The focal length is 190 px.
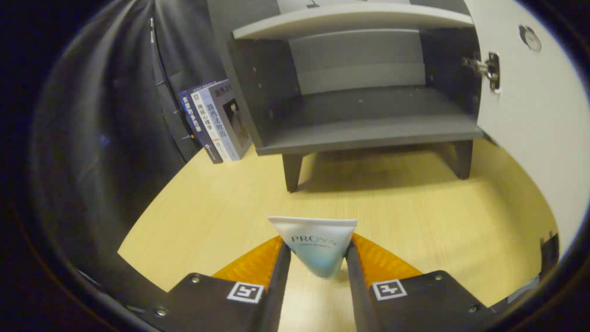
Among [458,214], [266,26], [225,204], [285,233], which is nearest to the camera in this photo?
[285,233]

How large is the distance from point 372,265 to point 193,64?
87.7 centimetres

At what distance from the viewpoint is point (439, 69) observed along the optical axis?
27.5 centimetres

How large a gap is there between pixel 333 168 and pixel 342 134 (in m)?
0.148

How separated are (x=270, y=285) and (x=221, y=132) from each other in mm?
503

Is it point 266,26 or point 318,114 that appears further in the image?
point 318,114

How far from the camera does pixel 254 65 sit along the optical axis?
0.888 ft

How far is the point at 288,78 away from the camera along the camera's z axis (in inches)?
16.10

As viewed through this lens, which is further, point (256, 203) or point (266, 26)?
point (256, 203)

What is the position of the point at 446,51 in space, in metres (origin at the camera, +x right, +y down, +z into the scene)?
(0.275, -0.252, 0.212)

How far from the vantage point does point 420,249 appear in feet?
0.668

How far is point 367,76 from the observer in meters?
0.424

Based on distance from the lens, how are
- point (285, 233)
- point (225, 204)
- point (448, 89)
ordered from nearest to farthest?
point (285, 233) → point (448, 89) → point (225, 204)

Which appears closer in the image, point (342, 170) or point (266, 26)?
point (266, 26)

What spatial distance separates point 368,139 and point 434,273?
0.700 feet

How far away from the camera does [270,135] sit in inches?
12.80

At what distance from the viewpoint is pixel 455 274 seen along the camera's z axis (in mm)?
145

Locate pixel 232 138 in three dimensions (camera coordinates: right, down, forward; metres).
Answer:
(-0.182, -0.088, 0.535)

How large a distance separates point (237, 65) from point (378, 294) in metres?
0.307

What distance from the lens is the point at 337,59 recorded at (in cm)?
41.1

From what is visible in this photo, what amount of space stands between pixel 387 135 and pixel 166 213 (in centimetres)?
56.9

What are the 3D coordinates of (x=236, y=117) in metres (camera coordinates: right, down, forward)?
(-0.178, -0.166, 0.546)

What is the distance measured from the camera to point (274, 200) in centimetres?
38.0
